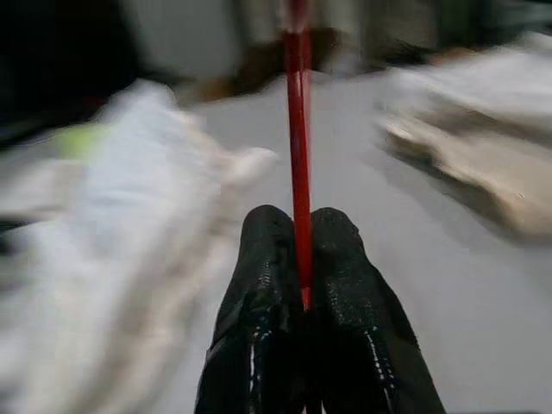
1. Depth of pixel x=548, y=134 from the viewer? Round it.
0.29 meters.
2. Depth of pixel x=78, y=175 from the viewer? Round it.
0.27 meters.
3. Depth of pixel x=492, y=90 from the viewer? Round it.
0.33 meters.
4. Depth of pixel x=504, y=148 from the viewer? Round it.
0.31 meters.
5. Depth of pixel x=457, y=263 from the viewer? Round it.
0.23 meters.
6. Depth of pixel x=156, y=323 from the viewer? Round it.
0.22 meters.
